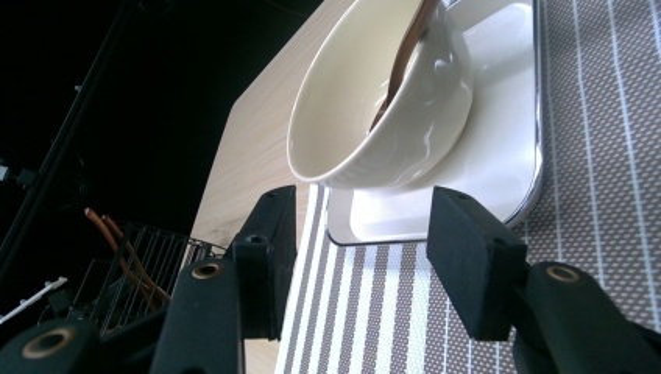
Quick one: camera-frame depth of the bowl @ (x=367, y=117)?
About 24.4 cm.

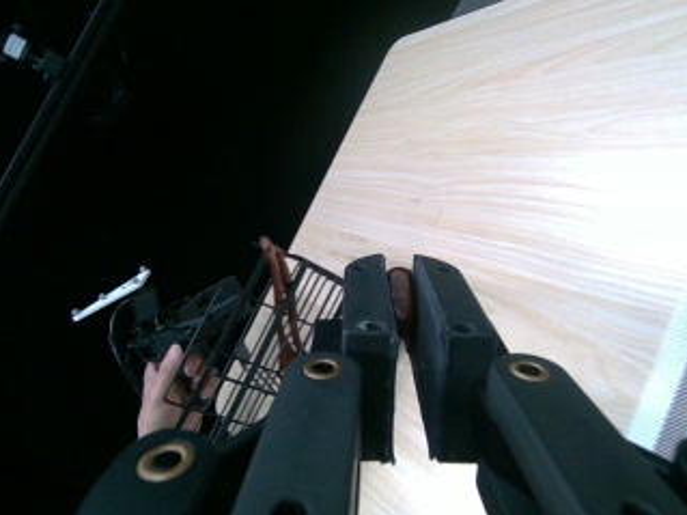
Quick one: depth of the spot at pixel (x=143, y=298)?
About 49.3 cm.

